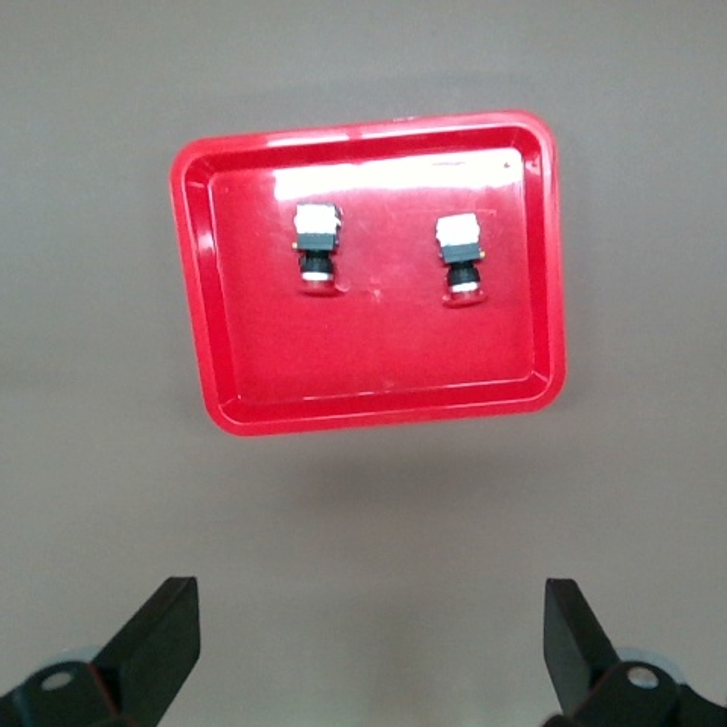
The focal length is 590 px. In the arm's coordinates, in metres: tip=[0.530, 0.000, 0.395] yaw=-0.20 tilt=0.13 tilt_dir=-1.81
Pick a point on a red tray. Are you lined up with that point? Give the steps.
Red tray: at (377, 352)
Where the gripper would land: (401, 344)
Error right in the picture ≈ -0.023 m
Error up in the picture ≈ -0.008 m
Picture right, in the arm's axes = (cos(yaw), sin(yaw)) = (cos(-0.20), sin(-0.20)) = (0.980, -0.199)
Picture up, in the arm's axes = (-sin(yaw), cos(yaw)) = (0.199, 0.980)
Move = error right × picture right + error up × picture up = -0.023 × (0.980, -0.199) + (-0.008) × (0.199, 0.980) = (-0.024, -0.003) m
Goal = tip + move = (0.530, 0.000) + (-0.024, -0.003) = (0.506, -0.003) m
Distance to move = √((-0.024)² + (-0.003)²) = 0.024 m
Lined up (within 0.02 m)? 0.024 ≥ 0.02, so no
